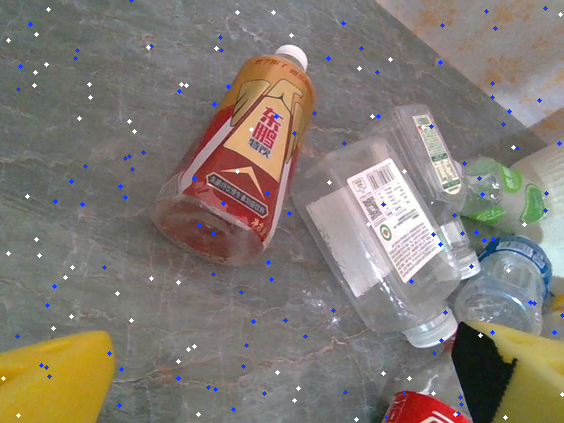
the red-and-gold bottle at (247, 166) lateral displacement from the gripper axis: 20 mm to the left.
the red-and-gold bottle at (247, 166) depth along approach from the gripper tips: 115 mm.
